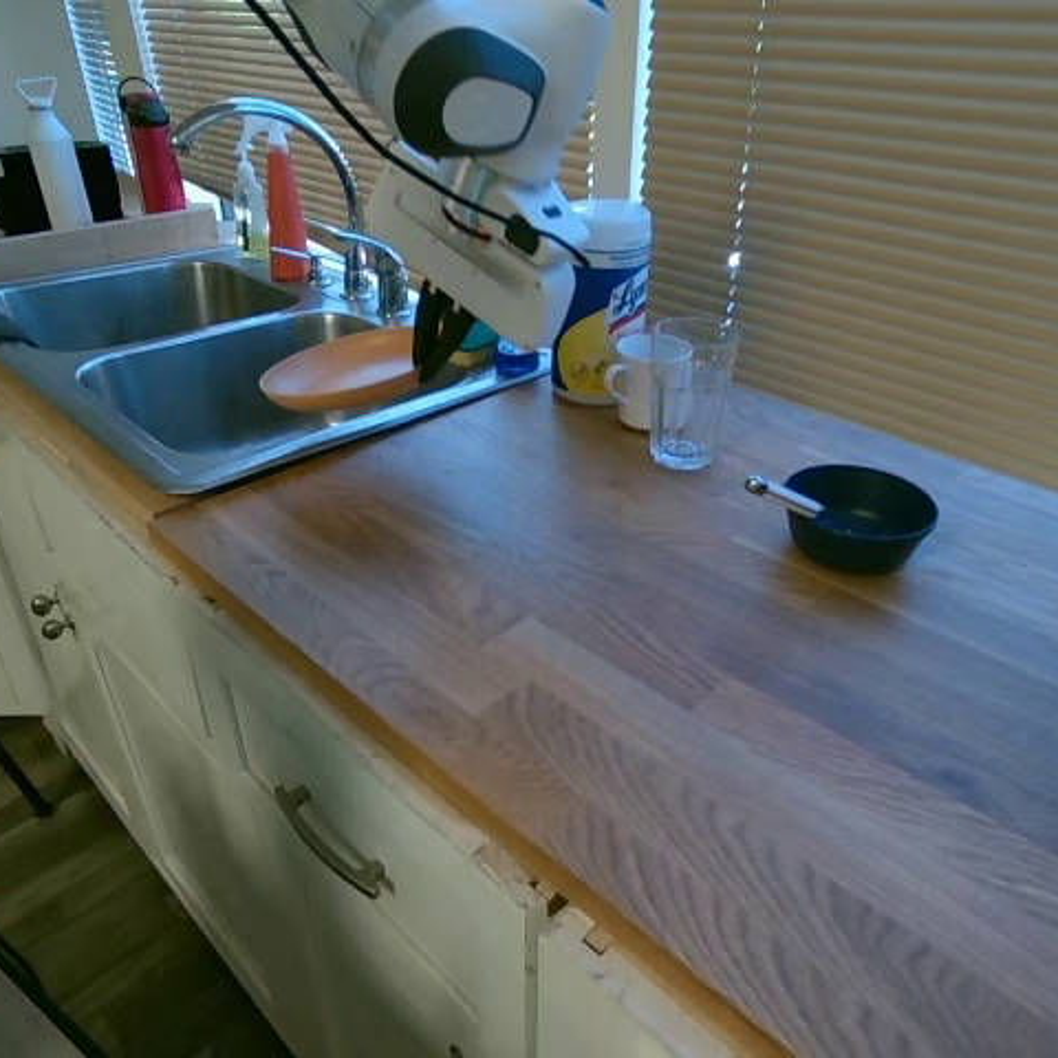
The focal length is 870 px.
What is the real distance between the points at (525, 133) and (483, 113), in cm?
4.2
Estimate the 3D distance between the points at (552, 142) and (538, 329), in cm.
13.6
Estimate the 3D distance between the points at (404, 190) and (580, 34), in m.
0.202
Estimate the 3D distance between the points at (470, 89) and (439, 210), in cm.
16.5
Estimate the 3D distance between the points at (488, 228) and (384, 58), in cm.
14.8
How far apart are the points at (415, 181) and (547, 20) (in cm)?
18.2
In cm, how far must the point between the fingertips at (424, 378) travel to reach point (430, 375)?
1.4
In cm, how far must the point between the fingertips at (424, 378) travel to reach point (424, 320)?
6.0
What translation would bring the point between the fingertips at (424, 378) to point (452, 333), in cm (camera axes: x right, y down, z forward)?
3.2, -2.9, -5.4
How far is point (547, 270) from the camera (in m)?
0.665
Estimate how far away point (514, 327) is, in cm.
70.5
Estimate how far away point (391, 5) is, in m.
0.538
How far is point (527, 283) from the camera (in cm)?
68.5
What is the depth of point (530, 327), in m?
0.696
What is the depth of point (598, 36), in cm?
58.8
